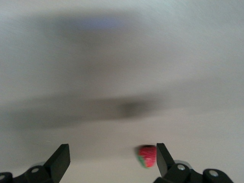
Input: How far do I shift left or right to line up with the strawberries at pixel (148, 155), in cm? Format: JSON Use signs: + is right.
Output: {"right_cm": 5.2}
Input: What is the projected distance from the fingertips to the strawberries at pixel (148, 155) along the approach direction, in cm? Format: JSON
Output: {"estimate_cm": 6.4}
